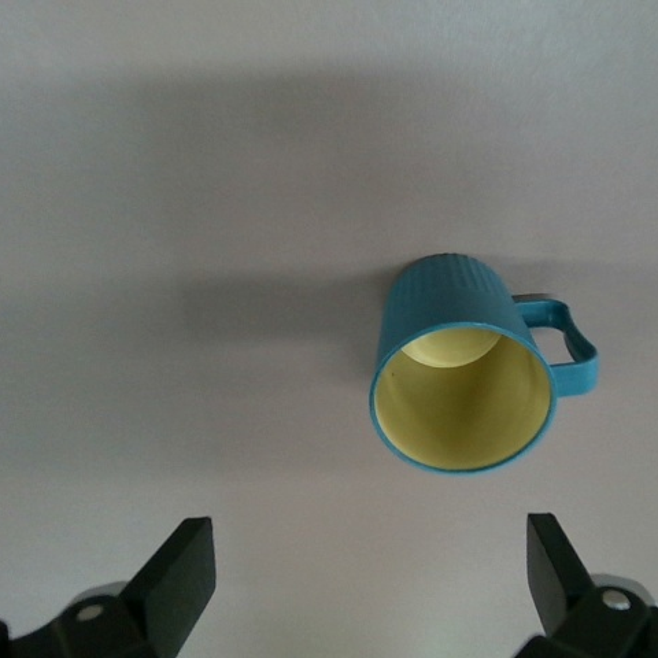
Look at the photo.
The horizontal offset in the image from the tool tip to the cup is 46 millimetres right.
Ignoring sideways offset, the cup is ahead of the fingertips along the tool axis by 145 millimetres.
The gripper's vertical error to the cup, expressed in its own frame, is 8 millimetres up.
